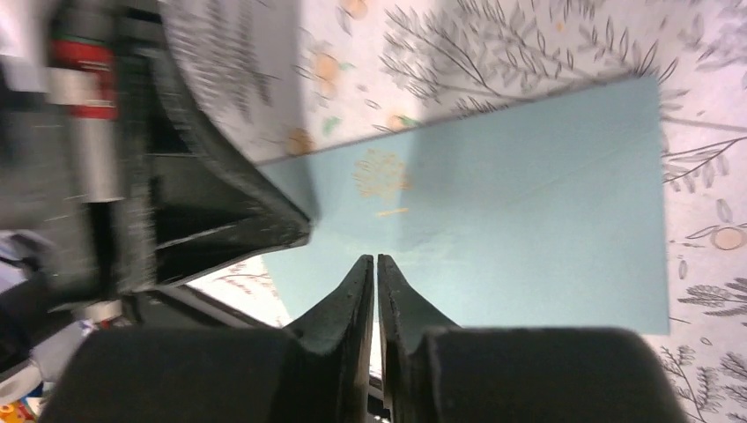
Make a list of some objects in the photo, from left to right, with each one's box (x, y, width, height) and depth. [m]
1. floral tablecloth: [164, 0, 583, 423], 0.187 m
2. light blue envelope: [261, 78, 408, 256], 0.160 m

